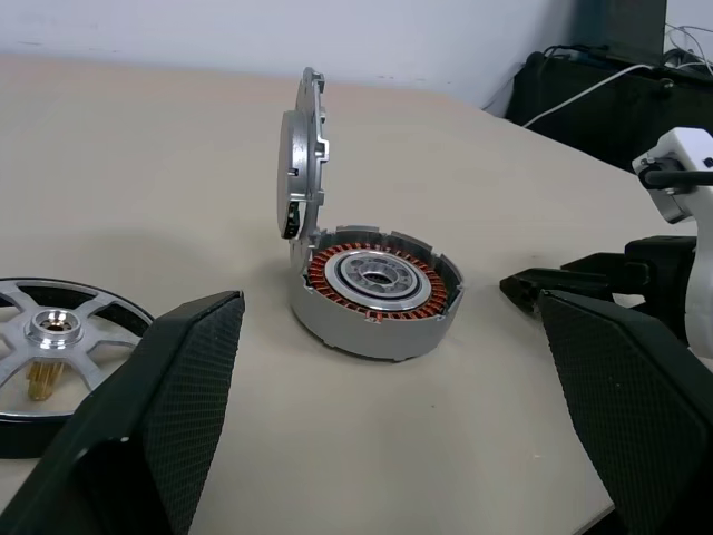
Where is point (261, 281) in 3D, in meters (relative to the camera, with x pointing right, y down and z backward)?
(-0.056, 0.007, -0.254)

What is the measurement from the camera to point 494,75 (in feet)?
3.51

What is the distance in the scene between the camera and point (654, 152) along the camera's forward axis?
234mm

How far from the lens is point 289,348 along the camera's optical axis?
0.704ft

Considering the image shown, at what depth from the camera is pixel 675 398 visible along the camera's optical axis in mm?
61

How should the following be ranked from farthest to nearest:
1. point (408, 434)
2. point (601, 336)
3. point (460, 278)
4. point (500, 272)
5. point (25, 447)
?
point (500, 272), point (460, 278), point (408, 434), point (25, 447), point (601, 336)

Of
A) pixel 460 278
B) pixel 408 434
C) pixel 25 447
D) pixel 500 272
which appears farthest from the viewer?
pixel 500 272

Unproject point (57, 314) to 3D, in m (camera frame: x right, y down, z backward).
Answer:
(-0.112, 0.017, -0.161)

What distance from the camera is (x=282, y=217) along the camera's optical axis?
19.9 centimetres

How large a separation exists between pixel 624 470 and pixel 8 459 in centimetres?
17.4

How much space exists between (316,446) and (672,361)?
0.13 metres

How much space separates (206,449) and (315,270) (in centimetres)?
15.7

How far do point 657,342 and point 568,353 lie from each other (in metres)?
0.02

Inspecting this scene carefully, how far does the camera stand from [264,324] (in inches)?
8.86

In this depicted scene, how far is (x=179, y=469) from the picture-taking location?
66mm

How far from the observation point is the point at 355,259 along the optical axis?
24.6cm

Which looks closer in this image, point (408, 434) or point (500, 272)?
point (408, 434)

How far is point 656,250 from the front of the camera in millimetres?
229

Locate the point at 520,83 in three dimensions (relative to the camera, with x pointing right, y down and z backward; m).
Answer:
(0.415, -0.478, -1.112)

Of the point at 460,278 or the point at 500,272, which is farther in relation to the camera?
the point at 500,272

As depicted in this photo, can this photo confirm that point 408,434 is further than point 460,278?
No

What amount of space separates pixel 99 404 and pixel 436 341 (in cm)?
18.0

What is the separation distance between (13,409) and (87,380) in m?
0.03
